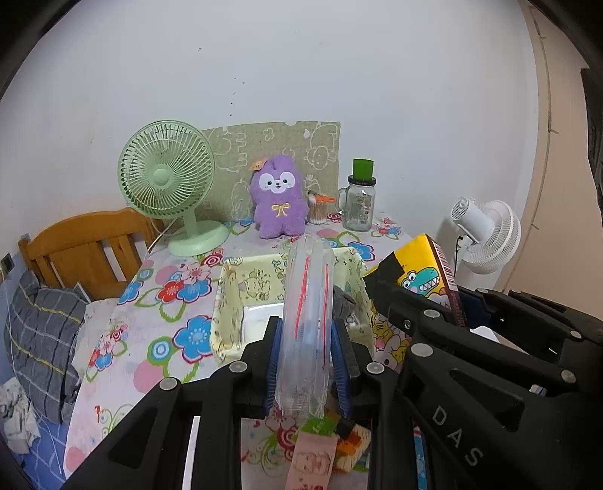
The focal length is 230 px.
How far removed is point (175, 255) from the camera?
0.516 metres

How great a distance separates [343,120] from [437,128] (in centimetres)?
34.3

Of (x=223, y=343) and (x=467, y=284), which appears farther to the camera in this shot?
(x=467, y=284)

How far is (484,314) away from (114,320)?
52.3 cm

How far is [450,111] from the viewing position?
55.4cm

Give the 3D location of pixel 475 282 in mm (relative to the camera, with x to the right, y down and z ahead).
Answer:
(988, 111, 1074)

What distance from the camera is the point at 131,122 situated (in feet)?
1.432

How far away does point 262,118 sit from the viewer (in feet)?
1.734

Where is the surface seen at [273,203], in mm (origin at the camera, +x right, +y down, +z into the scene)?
(-74, -145, 546)

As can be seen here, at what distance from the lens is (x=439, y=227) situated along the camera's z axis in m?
0.808

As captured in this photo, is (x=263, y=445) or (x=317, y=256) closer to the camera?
(x=317, y=256)

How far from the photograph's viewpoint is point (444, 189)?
2.364 ft

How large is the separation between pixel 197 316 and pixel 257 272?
139 millimetres

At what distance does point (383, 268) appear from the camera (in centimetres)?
13.0

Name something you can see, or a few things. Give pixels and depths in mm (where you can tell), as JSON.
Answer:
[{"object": "patterned board", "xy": [317, 150], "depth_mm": 604}, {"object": "floral tablecloth", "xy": [150, 339], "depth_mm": 306}, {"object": "purple plush toy", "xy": [278, 201], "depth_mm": 546}, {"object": "clear plastic package", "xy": [307, 320]}, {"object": "pale yellow-green fabric bin", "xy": [229, 301], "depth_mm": 287}]

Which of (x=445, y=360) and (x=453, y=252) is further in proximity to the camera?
(x=453, y=252)

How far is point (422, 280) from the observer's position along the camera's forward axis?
0.105 meters

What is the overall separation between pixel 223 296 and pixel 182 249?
330 mm
